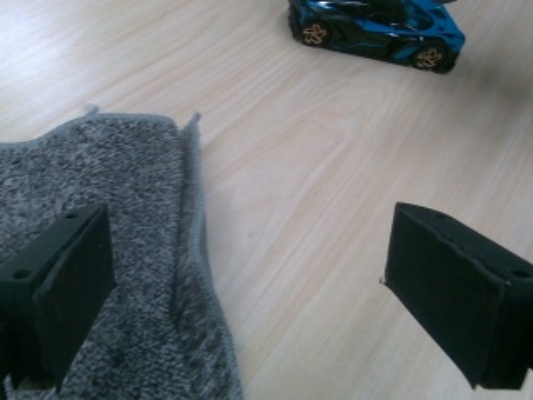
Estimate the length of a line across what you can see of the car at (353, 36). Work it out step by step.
Actual span: about 12.4 cm
Edge pixels: (295, 36), (463, 36)
Span in the image = 463 - 295 = 168 px
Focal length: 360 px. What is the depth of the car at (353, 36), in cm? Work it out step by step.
Depth = focal length * actual span / span in the image = 360 * 12.4 / 168 = 26.6 cm
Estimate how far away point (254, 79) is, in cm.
26.1
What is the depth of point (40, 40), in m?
0.26
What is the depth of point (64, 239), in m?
0.08
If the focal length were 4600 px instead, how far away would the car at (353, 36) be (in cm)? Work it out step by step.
Depth = focal length * actual span / span in the image = 4600 * 12.4 / 168 = 339.5 cm
